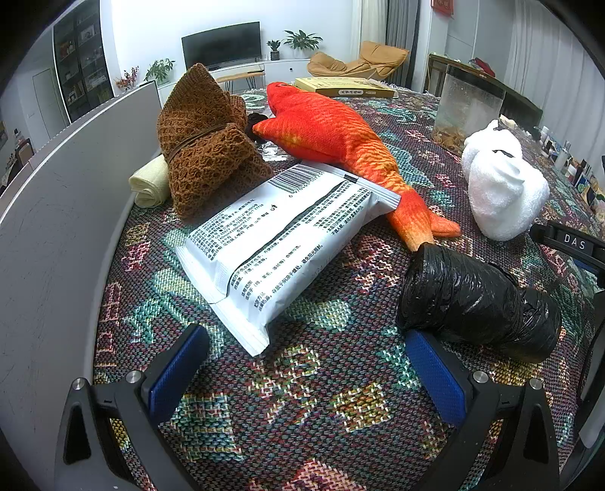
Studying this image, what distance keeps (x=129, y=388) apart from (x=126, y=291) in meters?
0.096

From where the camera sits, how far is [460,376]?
0.063 meters

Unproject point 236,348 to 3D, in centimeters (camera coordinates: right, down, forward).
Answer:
(-3.5, 4.5, 10.7)

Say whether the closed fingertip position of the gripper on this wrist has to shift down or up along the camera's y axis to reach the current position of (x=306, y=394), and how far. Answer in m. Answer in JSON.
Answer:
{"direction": "down", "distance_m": 0.027}

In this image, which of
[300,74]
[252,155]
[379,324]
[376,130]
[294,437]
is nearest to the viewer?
[294,437]

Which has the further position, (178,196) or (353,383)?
(178,196)

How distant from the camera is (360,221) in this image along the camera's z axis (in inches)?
5.07

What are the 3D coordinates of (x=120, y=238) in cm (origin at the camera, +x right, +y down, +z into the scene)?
(-15.7, -1.8, 15.1)

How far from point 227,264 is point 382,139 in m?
0.237

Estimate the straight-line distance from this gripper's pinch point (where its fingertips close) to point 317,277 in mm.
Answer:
25

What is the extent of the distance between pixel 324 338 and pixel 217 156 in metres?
0.117

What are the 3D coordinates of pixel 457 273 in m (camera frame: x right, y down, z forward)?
(0.070, 0.006, 0.092)

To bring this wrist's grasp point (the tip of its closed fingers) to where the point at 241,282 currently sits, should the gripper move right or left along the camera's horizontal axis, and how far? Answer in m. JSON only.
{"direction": "left", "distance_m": 0.029}

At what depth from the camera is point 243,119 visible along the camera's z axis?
152mm

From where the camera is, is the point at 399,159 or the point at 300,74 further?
the point at 300,74

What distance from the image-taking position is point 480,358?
9.7 cm

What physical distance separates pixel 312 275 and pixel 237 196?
0.075 m

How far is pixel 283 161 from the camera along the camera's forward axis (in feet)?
0.673

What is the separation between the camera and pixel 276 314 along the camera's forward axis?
0.100 meters

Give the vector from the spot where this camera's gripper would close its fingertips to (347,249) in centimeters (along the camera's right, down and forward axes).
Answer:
(2.6, -4.1, 1.4)

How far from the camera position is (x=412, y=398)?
90 mm

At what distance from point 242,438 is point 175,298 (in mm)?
87

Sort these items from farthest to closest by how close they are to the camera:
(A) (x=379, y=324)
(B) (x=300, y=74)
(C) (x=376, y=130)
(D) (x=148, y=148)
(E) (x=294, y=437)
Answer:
(B) (x=300, y=74) → (C) (x=376, y=130) → (D) (x=148, y=148) → (A) (x=379, y=324) → (E) (x=294, y=437)

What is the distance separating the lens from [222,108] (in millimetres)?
134

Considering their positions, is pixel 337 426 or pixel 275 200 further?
pixel 275 200

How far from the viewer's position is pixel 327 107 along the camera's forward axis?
0.155m

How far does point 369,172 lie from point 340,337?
10.8 cm
